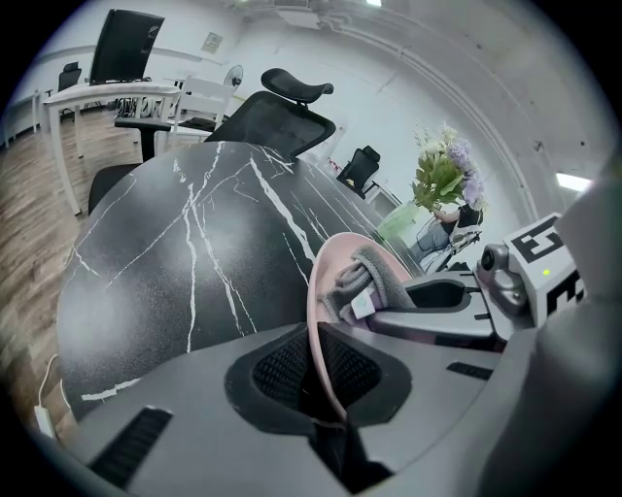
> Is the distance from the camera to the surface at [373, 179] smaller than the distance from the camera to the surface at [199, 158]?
no
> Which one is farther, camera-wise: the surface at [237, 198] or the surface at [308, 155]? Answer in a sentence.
Of the surface at [237, 198] and the surface at [308, 155], the more distant from the viewpoint is the surface at [308, 155].
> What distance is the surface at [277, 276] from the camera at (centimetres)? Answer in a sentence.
The camera sees the surface at [277, 276] at a depth of 12.9cm.
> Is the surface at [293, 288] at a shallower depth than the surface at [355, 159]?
yes
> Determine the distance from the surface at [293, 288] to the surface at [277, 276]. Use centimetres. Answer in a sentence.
Going straight from the surface at [293, 288] to the surface at [277, 276] covers 1.8cm.
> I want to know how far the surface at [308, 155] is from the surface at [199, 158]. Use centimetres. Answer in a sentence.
Taking depth into account, the surface at [308, 155] and the surface at [199, 158] are 278.1cm apart.
